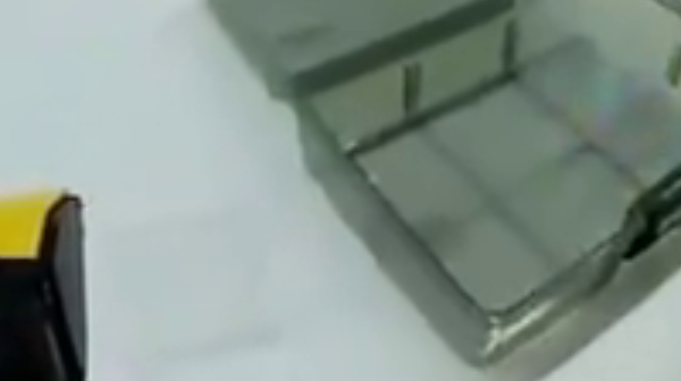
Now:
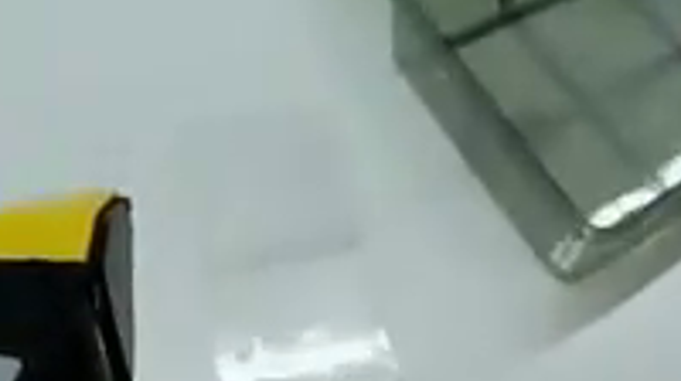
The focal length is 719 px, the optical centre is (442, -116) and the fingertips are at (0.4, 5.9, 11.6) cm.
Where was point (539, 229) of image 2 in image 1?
[450, 321]
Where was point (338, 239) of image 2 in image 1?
[258, 335]
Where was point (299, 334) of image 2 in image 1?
out of view
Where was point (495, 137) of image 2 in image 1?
[400, 240]
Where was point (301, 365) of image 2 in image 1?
out of view
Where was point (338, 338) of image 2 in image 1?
out of view
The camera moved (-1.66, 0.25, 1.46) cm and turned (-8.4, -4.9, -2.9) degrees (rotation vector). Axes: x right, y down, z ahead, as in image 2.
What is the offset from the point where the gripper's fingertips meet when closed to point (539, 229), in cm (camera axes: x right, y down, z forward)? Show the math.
In image 1: (450, 321)
Lens distortion: too large to triangulate
Depth ≈ 20.3 cm
Right of the camera ≈ 3.0 cm
Down from the camera ≈ 10.7 cm
Offset = (right, down, depth) - fingertips = (3.0, 10.7, 20.3) - (0.4, 5.9, 11.6) = (2.6, 4.8, 8.7) cm
If I closed now, would that point be between the fingertips? no
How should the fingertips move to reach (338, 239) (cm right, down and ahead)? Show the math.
In image 1: (258, 335)
Lens distortion: too large to triangulate
Depth ≈ 20.5 cm
Right of the camera ≈ -3.3 cm
Down from the camera ≈ 11.2 cm
Offset = (right, down, depth) - fingertips = (-3.3, 11.2, 20.5) - (0.4, 5.9, 11.6) = (-3.7, 5.3, 8.9) cm
If I closed now, would that point be between the fingertips? no
